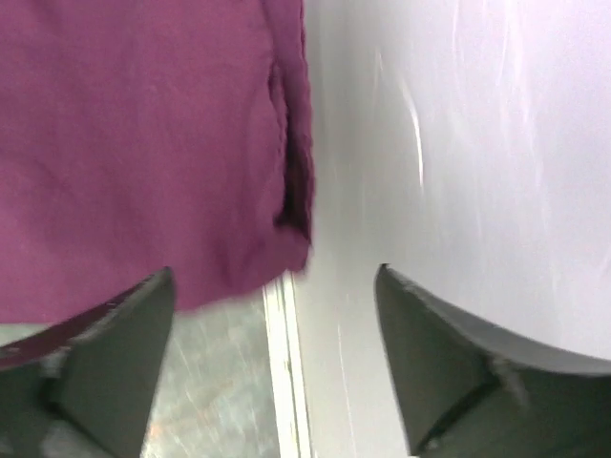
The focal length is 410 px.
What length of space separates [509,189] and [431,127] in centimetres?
6.0

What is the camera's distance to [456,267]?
221 millimetres

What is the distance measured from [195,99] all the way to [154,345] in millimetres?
292

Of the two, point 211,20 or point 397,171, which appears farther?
point 211,20

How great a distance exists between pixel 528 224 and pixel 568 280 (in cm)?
2.7

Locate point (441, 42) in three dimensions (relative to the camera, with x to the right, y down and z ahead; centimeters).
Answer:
(7.0, -9.7, 21.9)

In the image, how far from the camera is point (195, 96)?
1.195ft

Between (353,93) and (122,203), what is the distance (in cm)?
20.0

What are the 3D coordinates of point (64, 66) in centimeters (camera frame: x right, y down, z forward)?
(-19.7, -13.3, 32.2)

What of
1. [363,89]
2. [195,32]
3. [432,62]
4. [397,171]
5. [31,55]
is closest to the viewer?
[432,62]

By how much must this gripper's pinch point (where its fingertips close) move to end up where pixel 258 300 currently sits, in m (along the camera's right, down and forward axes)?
(-0.031, 0.045, 0.213)

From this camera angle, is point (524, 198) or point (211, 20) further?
point (211, 20)

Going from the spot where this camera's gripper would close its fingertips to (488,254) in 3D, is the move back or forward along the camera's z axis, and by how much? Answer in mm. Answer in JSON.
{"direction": "forward", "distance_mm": 53}

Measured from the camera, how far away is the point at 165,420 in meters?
0.315

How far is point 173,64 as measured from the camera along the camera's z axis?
0.361m

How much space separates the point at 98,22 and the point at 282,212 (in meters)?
0.226

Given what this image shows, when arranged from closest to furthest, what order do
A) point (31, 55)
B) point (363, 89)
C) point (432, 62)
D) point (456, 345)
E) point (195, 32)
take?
point (456, 345) < point (432, 62) < point (363, 89) < point (31, 55) < point (195, 32)

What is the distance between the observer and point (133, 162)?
0.334m

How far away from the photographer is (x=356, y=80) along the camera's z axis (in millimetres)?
290

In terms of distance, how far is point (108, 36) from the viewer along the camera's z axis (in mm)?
341

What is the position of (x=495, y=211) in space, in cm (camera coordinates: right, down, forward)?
(8.8, -0.8, 19.8)

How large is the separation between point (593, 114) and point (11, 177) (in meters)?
0.355

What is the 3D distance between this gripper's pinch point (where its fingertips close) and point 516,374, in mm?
96

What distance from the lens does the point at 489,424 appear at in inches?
2.83

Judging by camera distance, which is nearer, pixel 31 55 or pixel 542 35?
pixel 542 35

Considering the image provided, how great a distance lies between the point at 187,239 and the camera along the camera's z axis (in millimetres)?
343

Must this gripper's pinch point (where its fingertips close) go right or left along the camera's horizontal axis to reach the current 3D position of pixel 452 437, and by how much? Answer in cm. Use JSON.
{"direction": "right", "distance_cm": 4.2}
